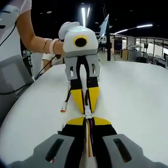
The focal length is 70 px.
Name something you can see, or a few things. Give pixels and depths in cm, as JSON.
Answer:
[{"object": "white connector", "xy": [87, 112], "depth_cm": 13.3}]

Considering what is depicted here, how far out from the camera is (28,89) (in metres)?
0.244

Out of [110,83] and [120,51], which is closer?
[110,83]

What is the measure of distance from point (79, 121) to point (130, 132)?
0.090 meters

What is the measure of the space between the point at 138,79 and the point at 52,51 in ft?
1.173

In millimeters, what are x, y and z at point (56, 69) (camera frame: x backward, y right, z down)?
(-445, -179, -96)

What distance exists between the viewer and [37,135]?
9.2 cm

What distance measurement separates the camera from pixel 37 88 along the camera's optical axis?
24.4 cm

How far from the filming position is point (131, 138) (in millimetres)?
77

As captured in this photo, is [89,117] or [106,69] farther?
[106,69]

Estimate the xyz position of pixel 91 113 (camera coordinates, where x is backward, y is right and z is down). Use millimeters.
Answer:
(-138, 15, 59)

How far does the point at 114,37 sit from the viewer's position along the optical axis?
4.910 metres

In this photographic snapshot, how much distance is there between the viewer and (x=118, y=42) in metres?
4.995

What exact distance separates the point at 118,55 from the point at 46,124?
6.262 meters

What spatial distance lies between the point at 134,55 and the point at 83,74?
5408 millimetres

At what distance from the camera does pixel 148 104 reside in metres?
0.128

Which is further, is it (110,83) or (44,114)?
(110,83)

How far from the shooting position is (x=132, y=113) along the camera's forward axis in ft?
0.399
